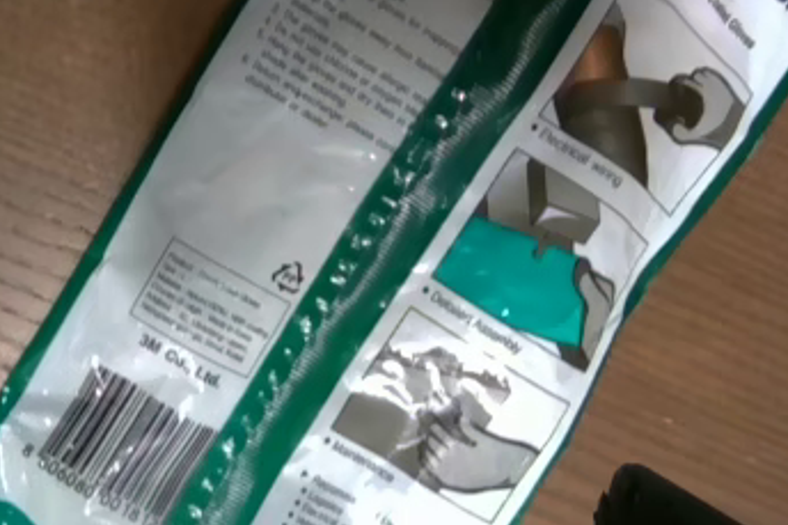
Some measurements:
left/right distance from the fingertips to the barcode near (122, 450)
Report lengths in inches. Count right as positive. -1.6
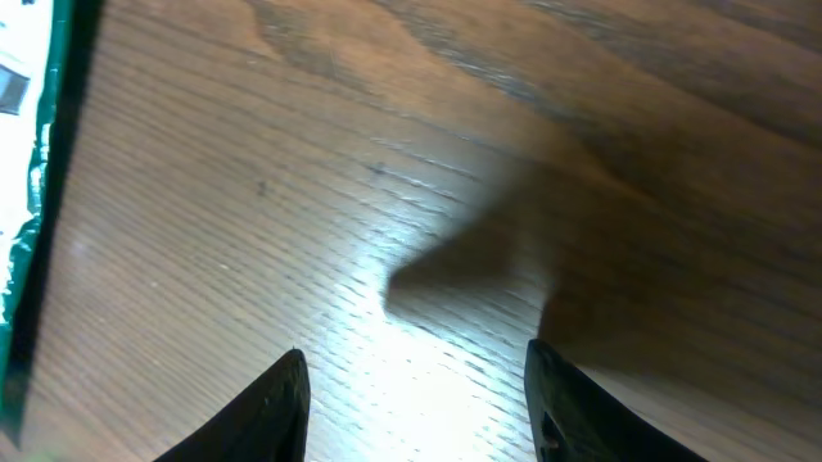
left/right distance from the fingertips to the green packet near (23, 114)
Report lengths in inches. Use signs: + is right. -4.9
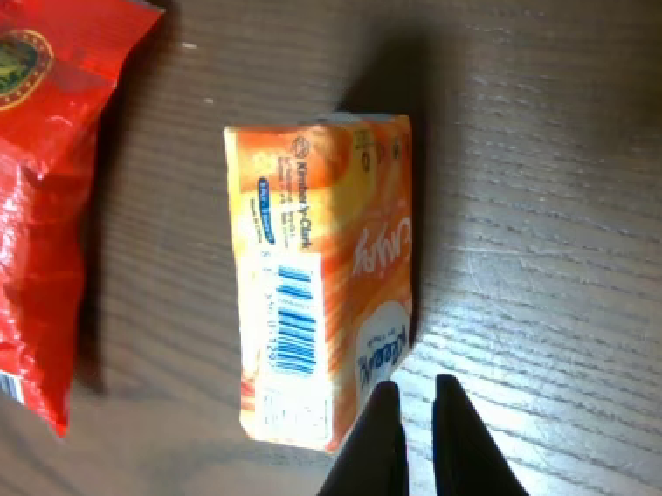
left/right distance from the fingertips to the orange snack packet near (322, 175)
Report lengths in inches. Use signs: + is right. -0.6
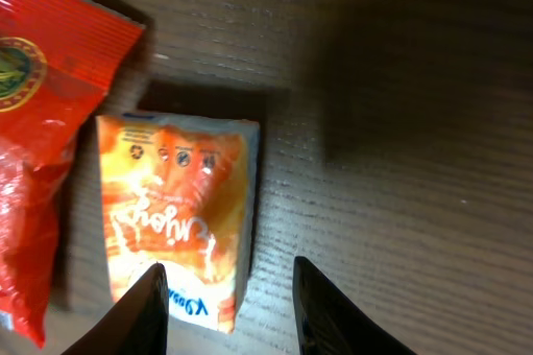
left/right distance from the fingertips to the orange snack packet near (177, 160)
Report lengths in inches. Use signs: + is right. -0.5
